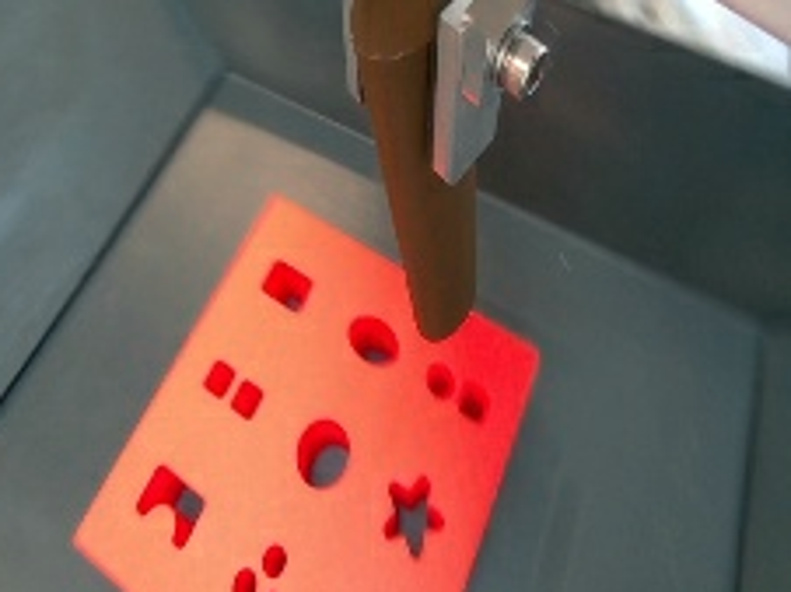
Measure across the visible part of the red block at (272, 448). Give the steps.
Physical size ≈ 22.9 cm
Edges: (161, 384), (470, 563)
Size in the image = √((470 - 161)² + (563 - 384)²) = 357 px
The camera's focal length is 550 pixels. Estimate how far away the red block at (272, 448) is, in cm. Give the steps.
Distance from the camera = focal length × physical size / size in the image = 550 × 22.9 / 357 = 35.3 cm
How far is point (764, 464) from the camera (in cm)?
38.0
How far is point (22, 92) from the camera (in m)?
0.464
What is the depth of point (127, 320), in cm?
46.3
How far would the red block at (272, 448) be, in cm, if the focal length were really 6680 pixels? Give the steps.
Distance from the camera = focal length × physical size / size in the image = 6680 × 22.9 / 357 = 428.5 cm
